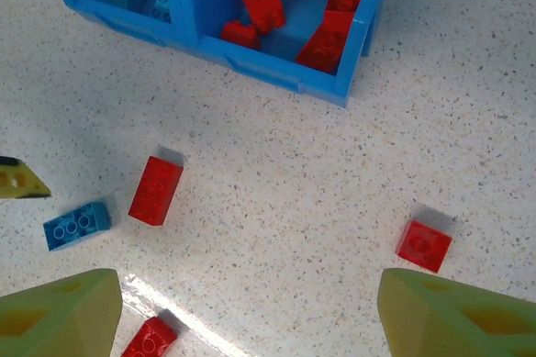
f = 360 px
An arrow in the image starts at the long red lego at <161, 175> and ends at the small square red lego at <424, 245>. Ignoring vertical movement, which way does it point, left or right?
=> Right
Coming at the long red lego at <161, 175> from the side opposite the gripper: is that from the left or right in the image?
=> Left
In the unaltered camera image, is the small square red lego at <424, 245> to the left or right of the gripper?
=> Right
